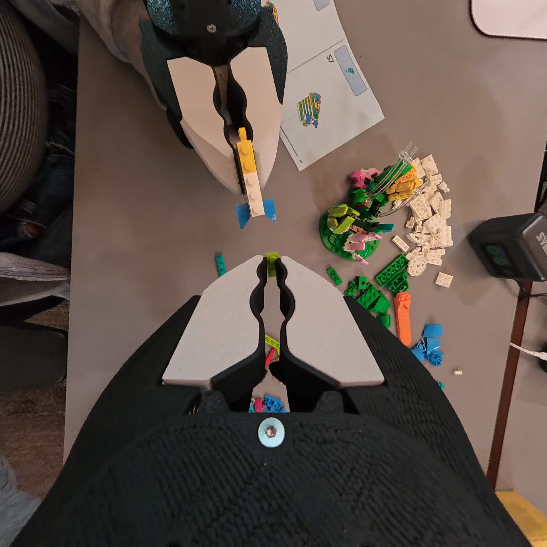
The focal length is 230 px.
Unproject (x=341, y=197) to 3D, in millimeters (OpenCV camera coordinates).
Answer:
(84, -94, 283)

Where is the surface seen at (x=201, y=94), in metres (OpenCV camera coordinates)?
(-0.044, -0.111, 0.142)

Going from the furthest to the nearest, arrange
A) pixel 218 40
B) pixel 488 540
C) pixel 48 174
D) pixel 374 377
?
pixel 48 174
pixel 218 40
pixel 374 377
pixel 488 540

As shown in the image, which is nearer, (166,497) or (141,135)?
(166,497)

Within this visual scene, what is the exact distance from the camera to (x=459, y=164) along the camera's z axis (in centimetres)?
30.1

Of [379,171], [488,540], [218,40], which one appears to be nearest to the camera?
[488,540]

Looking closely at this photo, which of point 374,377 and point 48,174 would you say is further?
point 48,174

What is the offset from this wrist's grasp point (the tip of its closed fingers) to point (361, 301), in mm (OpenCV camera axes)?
(112, 44, 147)

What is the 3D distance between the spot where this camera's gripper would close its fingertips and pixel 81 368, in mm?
268

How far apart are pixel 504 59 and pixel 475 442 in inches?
20.93

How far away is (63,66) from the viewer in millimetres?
296

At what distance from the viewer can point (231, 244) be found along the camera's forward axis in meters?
0.269

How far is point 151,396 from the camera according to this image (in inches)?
2.38

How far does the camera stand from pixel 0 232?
0.973 ft

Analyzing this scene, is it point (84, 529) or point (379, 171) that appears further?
point (379, 171)

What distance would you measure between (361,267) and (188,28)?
0.268 metres

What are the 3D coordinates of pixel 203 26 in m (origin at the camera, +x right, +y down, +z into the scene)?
(-0.044, -0.156, 0.145)

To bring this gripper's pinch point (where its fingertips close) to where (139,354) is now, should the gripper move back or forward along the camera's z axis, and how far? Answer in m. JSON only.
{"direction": "back", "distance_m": 0.073}

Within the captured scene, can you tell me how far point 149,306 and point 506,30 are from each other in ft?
1.822

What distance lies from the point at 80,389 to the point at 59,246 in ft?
0.710

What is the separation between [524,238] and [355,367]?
32.2 centimetres

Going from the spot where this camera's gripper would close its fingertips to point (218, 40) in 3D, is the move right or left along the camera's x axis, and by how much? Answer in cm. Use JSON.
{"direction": "left", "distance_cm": 3.5}

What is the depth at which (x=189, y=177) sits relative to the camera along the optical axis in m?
0.256

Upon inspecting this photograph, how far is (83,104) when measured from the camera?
0.770 feet

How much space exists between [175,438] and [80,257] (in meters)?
0.276

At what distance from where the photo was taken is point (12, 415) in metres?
0.905

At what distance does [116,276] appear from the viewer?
0.254 metres
